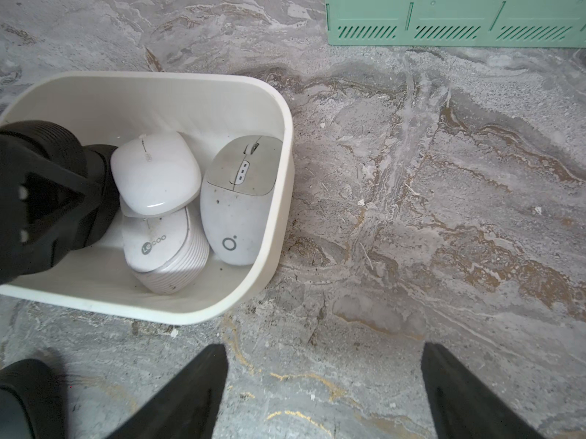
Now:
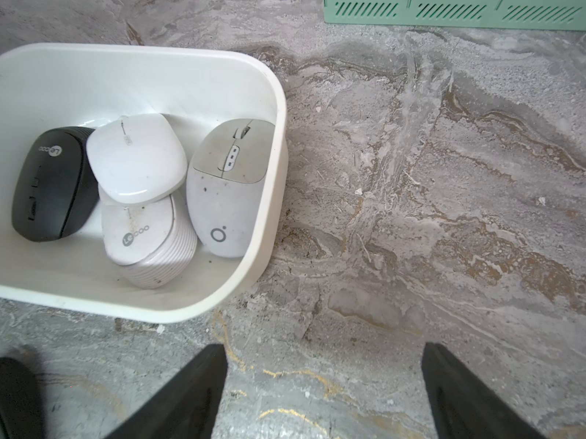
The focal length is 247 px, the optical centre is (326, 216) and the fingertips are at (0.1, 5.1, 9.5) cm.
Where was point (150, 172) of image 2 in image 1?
[167, 186]
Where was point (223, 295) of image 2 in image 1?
[233, 300]
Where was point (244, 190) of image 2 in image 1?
[253, 201]
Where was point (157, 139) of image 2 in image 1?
[174, 156]
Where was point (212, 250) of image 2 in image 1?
[223, 258]
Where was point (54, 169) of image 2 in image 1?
[80, 183]
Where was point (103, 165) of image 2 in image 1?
[125, 180]
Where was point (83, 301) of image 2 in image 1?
[104, 304]
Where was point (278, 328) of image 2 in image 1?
[285, 333]
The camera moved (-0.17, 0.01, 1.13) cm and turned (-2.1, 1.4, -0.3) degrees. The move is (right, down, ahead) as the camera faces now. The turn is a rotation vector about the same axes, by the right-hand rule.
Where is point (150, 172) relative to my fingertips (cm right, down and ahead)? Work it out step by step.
Match in image 1: (167, 186)
Lens distortion: small
Corrected for the turn = (167, 186) rotated by (2.1, -1.4, 0.3) degrees = (158, 175)
Disparity in x = 158 - 150 = 8 px, too small to triangulate
Depth ≈ 17.4 cm
Right of the camera ≈ -12.4 cm
Down from the camera ≈ -2.9 cm
From the fingertips = (right, down, depth) - fingertips = (-12.4, -2.9, 17.4) - (0.1, 5.1, 9.5) = (-12.5, -8.0, 7.9) cm
Between the fingers? no
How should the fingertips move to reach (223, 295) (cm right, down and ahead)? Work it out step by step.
Match in image 1: (233, 300)
Lens distortion: small
Corrected for the turn = (233, 300) rotated by (2.1, -1.4, 0.3) degrees = (227, 290)
Disparity in y = 290 - 295 = -5 px, too small to triangulate
Depth ≈ 12.7 cm
Right of the camera ≈ -5.3 cm
Down from the camera ≈ 3.8 cm
From the fingertips = (right, down, depth) - fingertips = (-5.3, 3.8, 12.7) - (0.1, 5.1, 9.5) = (-5.4, -1.3, 3.2) cm
Between the fingers? no
